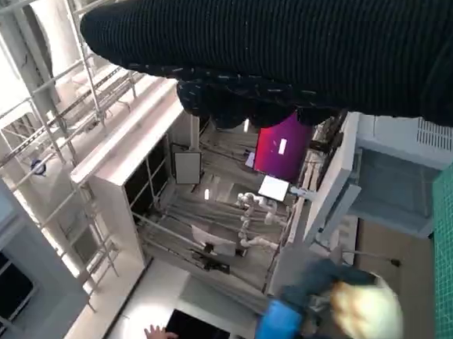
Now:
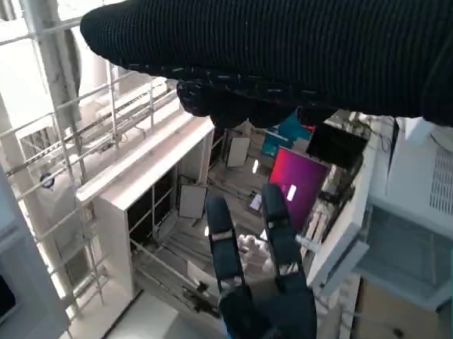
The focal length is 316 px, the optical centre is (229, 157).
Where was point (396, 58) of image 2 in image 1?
on the gripper
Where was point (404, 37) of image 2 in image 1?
on the gripper
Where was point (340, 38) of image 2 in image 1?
on the gripper
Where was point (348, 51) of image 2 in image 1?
on the gripper
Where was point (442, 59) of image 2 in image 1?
on the gripper
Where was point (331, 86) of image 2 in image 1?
on the gripper
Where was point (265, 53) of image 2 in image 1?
on the gripper
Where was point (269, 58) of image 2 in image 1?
on the gripper
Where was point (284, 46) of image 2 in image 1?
on the gripper
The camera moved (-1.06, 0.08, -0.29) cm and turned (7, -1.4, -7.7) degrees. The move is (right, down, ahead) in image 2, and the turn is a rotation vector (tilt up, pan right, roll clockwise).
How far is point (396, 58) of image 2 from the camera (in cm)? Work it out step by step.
In image 1: it moves with the camera, so can't triangulate
Depth by eye ~ 5.5 cm
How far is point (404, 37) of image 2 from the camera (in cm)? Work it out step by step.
In image 1: it moves with the camera, so can't triangulate
Depth by eye ~ 5.3 cm
